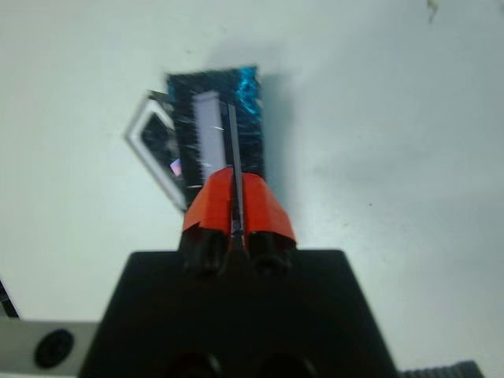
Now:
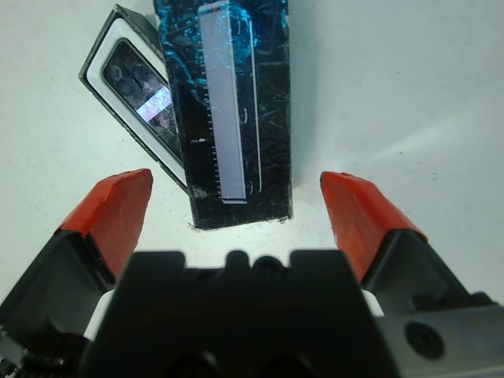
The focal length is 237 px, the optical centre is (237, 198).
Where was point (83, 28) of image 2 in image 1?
[133, 102]
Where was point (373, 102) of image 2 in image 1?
[339, 162]
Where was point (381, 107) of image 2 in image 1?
[346, 166]
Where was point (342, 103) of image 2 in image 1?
[314, 161]
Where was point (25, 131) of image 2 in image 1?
[87, 170]
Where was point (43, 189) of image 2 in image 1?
[93, 215]
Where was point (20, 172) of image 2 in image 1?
[79, 201]
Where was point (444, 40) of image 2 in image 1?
[395, 112]
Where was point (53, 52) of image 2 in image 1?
[113, 117]
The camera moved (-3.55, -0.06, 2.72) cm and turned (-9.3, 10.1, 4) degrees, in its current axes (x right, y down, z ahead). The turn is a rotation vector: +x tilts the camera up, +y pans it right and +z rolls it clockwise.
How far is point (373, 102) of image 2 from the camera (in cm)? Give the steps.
Same point in image 1: (339, 162)
Lens distortion: small
Corrected for the turn = (339, 162) rotated by (9.3, -10.1, -4) degrees = (291, 119)
Shift in x = 291 - 373 = -82 px
Pixels from centre = 291 - 237 = 54 px
Depth = (focal length × move right - pixels from centre × move ahead) / shift = (237 × (-3.55) - 54 × 2.72) / (-82) = (-841.35 - 146.88) / (-82) = -988.23 / (-82) = 12.1 cm
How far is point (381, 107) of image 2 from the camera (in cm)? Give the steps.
Same point in image 1: (346, 166)
Lens distortion: small
Corrected for the turn = (346, 166) rotated by (9.3, -10.1, -4) degrees = (298, 123)
Shift in x = 298 - 381 = -83 px
Pixels from centre = 298 - 237 = 61 px
Depth = (focal length × move right - pixels from centre × move ahead) / shift = (237 × (-3.55) - 61 × 2.72) / (-83) = (-841.35 - 165.92) / (-83) = -1007.27 / (-83) = 12.1 cm
